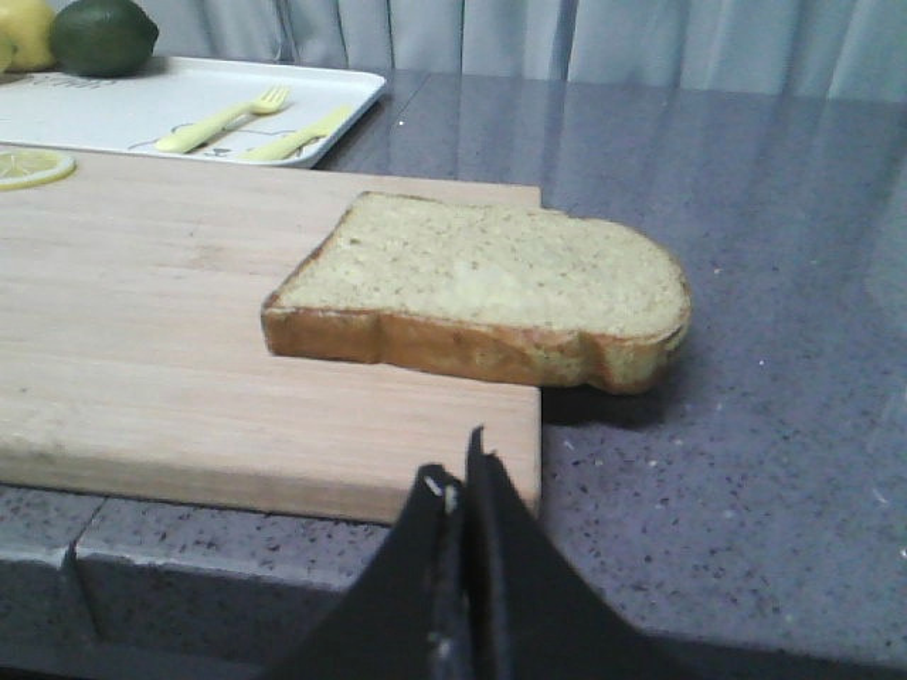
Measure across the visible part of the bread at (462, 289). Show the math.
Real span ≈ 14.1 cm
Opposite edges: (293, 272), (691, 312)
Span in the image = √((691 − 293)² + (312 − 272)²) = 400 px
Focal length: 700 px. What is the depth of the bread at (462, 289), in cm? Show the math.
Depth = focal length × real span / span in the image = 700 × 14.1 / 400 = 24.7 cm
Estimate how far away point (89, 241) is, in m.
0.309
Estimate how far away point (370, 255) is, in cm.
26.9
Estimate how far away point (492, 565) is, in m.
0.081
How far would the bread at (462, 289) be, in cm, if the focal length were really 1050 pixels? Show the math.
Depth = focal length × real span / span in the image = 1050 × 14.1 / 400 = 37.0 cm
